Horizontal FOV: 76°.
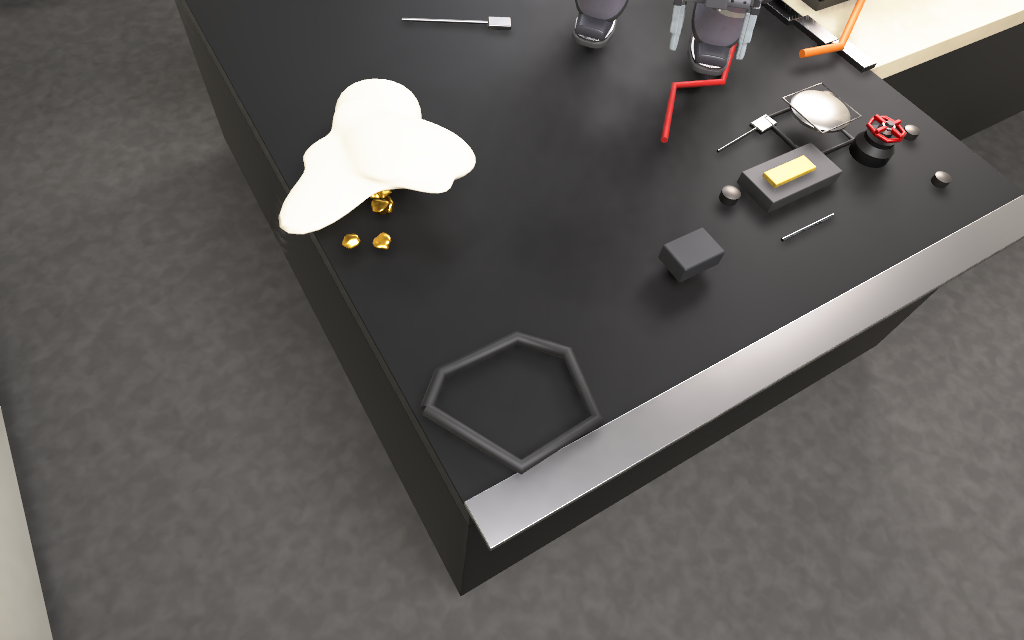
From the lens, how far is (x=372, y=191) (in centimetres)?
122.6

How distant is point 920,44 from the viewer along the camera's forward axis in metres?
1.783

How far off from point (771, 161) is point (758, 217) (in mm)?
145

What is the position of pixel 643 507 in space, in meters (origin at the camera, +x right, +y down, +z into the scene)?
(0.347, 0.495, 1.745)

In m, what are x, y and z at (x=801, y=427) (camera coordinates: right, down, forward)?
(0.838, 0.311, 1.914)

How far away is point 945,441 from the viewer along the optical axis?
193.0cm

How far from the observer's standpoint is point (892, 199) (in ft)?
4.749

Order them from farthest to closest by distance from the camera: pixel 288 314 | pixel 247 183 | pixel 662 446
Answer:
pixel 247 183 → pixel 288 314 → pixel 662 446

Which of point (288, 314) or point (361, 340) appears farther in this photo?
point (288, 314)

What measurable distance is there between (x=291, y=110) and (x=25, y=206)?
4.130 feet

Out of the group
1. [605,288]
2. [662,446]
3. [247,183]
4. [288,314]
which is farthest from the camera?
[247,183]

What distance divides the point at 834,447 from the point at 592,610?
853 millimetres

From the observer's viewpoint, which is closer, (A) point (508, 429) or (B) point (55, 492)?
(A) point (508, 429)

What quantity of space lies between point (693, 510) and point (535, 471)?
0.893 metres

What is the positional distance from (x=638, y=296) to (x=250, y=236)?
139.7 centimetres

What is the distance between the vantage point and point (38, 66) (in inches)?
96.31

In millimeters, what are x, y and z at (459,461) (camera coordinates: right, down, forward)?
(-83, 223, 1040)

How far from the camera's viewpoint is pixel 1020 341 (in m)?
2.154

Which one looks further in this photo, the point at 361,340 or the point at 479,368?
the point at 361,340

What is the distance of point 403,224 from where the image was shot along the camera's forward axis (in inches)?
50.74

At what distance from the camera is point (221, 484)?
1681 mm

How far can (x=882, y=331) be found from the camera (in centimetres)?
185.1

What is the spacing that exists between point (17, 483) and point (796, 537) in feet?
6.296
